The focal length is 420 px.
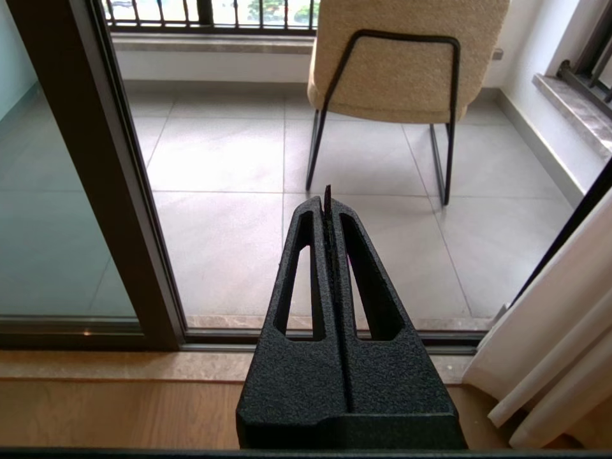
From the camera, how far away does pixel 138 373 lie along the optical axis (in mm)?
1092

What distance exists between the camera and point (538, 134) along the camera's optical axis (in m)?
2.03

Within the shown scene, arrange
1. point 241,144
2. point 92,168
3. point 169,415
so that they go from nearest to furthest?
point 92,168 → point 169,415 → point 241,144

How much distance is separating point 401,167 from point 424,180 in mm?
130

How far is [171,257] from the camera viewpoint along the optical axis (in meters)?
1.46

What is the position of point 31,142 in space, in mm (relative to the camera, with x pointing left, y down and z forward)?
(467, -148, 682)

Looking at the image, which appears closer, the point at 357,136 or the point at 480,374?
the point at 480,374

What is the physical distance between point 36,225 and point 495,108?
236.4 cm

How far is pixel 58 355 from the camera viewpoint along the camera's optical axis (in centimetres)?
110.5

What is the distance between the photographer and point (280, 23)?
89.38 inches

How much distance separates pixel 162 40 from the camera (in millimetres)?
2131

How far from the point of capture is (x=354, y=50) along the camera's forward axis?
133.3 cm

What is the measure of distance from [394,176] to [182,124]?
3.628 feet

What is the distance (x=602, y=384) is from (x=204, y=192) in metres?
1.44

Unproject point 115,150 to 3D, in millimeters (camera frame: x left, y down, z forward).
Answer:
(323, -134, 690)

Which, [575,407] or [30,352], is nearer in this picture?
[575,407]

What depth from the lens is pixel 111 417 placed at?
40.28 inches
